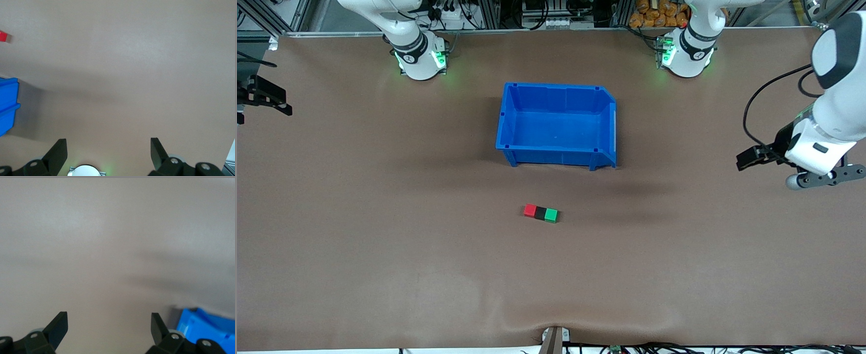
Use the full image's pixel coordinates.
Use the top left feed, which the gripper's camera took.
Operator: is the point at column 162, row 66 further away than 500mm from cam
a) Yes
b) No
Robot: a
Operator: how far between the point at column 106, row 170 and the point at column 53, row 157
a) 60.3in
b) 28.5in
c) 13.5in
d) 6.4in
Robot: b
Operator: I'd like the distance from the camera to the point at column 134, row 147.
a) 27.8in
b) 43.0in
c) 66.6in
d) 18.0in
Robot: a
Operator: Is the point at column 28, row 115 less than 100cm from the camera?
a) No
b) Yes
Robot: b
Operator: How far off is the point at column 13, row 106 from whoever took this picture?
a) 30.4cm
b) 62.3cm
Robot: b
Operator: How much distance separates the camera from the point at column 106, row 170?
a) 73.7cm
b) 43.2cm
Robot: a
